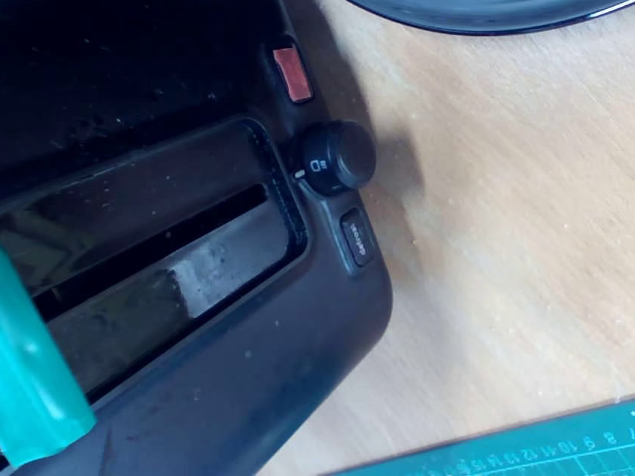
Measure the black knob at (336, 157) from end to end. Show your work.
Actual size ≈ 3.8 cm
Endpoints: (302, 164), (374, 150)
Size in the image = √((374 - 302)² + (164 - 150)²) = 73 px
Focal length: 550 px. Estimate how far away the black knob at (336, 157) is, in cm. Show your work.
Distance from the camera = focal length · actual size / size in the image = 550 · 3.8 / 73 = 28.6 cm
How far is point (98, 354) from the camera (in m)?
0.186
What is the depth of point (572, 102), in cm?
26.6
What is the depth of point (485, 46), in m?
0.279
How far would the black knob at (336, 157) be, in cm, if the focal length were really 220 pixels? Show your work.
Distance from the camera = focal length · actual size / size in the image = 220 · 3.8 / 73 = 11.5 cm
